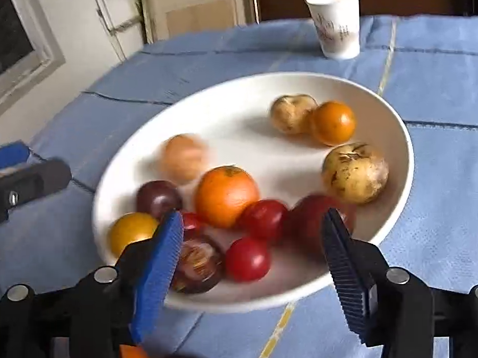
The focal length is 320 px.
Side to side, the width of the tomato at (248, 256) is about 0.026 metres.
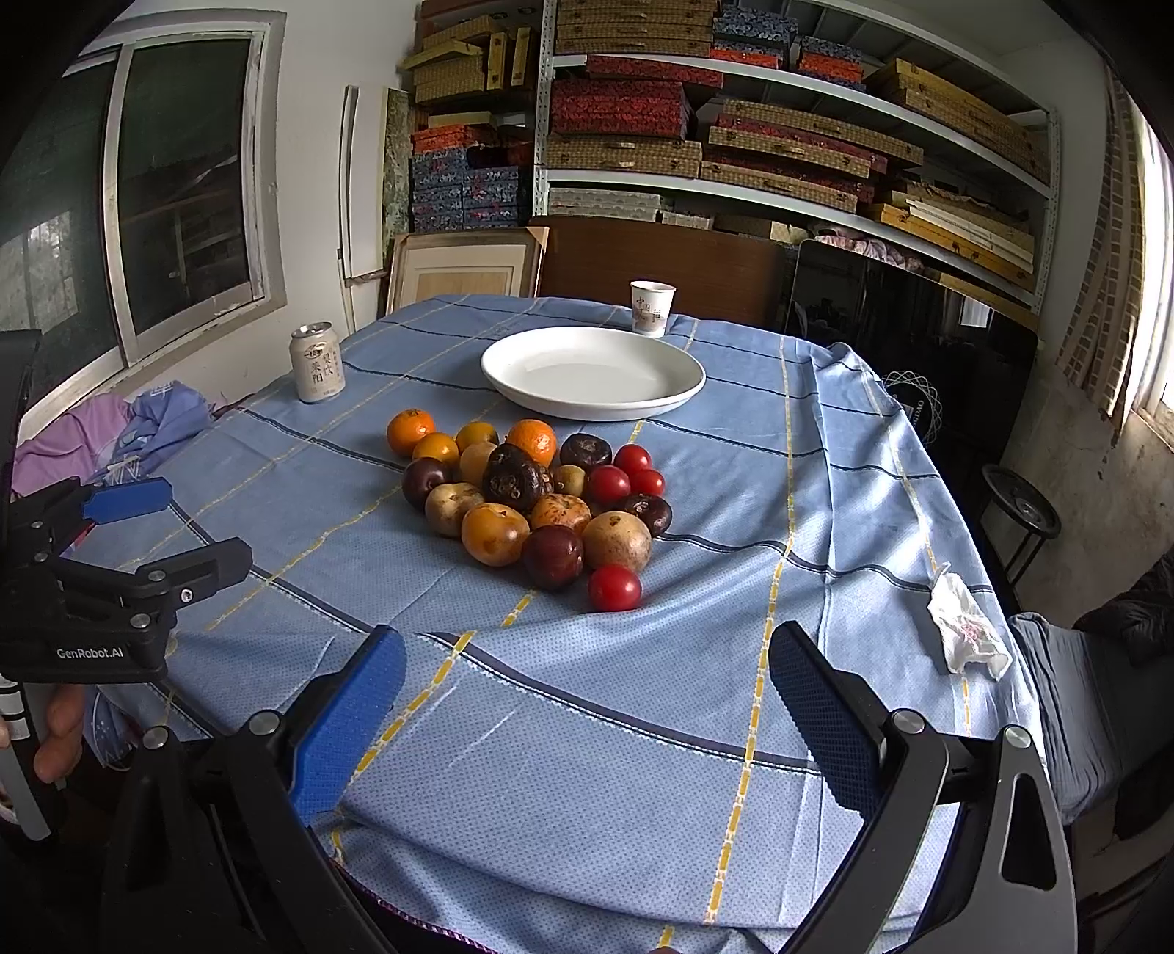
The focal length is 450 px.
Side to side, the width of the red tomato at (613, 588) is about 0.031 metres.
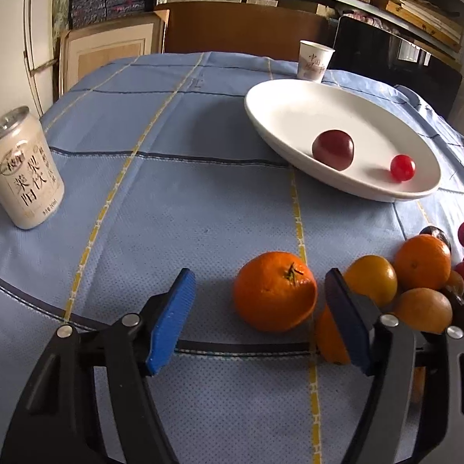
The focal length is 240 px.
Side to side, the width of the orange fruit at (274, 293) is about 0.044 metres.
